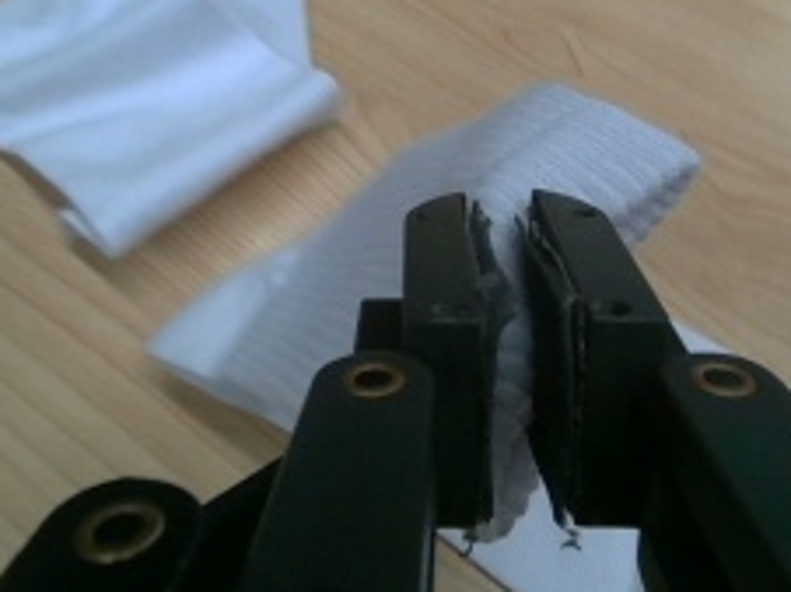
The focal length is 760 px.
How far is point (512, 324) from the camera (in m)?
0.094
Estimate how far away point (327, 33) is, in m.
0.266
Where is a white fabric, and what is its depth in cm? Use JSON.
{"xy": [110, 82], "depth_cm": 24.3}
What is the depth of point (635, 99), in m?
0.252
